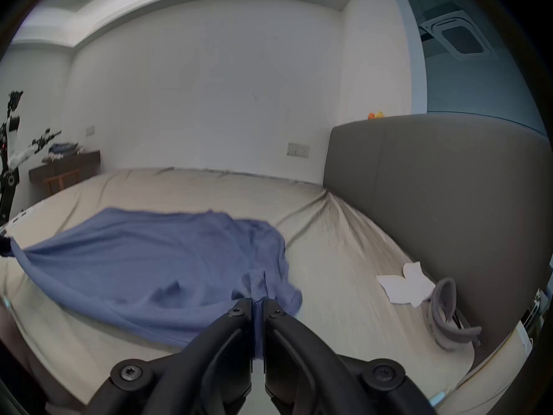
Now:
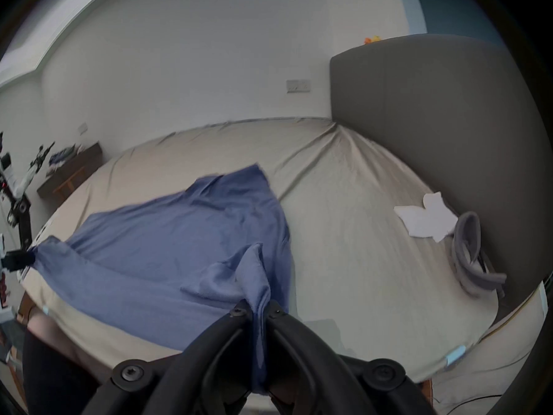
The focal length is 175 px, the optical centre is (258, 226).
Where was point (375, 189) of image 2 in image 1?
[360, 258]
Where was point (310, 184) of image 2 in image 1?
[301, 248]
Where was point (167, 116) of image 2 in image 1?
[171, 148]
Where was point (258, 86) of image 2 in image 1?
[262, 143]
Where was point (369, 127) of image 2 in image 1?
[358, 198]
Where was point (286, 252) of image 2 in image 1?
hidden
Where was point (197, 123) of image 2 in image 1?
[197, 165]
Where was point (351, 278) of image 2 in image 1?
[337, 339]
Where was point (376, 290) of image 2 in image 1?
[360, 350]
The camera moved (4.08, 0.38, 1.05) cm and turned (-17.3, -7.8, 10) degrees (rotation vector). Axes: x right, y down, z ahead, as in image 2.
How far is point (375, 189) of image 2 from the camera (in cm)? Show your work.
Same point in image 1: (360, 258)
Lens distortion: too large to triangulate
Depth ≈ 37.9 cm
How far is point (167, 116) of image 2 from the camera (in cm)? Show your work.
Same point in image 1: (171, 148)
Lens distortion: too large to triangulate
Depth ≈ 114.9 cm
